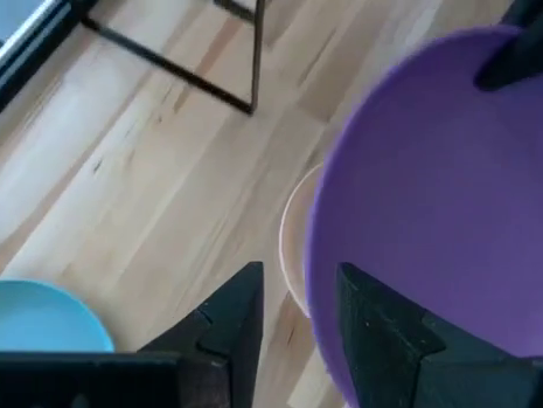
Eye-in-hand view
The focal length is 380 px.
Query: Turning the image 90 degrees counterclockwise, in which half would the teal plate @ (16,316) land, top or bottom?
Result: Bottom.
Query: Suppose a sheet of paper hides the photo's left half. Would most of the teal plate @ (16,316) be hidden?
Result: Yes.
